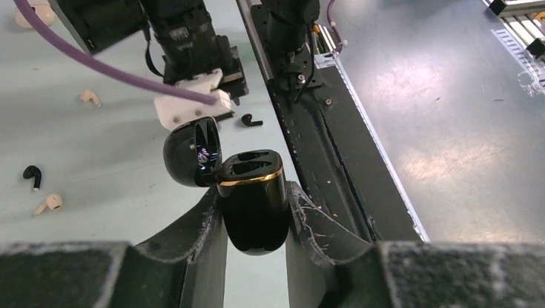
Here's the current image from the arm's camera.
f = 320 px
How far do you reckon the surface at (350,269) is from the surface at (249,233) in inches? A rough figure will do.
=> 3
What distance separates the surface at (93,206) from the camera in inches? A rough figure will do.
=> 15
If I'm looking through this camera, how far away is the surface at (272,292) in inches? A rough figure will do.
=> 14
Which is nearest the camera out of the surface at (249,233) and the surface at (120,109)?
=> surface at (249,233)
Could you check if the surface at (350,269) is closer to the camera than 1 inch?
=> No.
Please report the distance between the lens and the surface at (427,214). Measure in inches. A rough figure will do.
=> 16
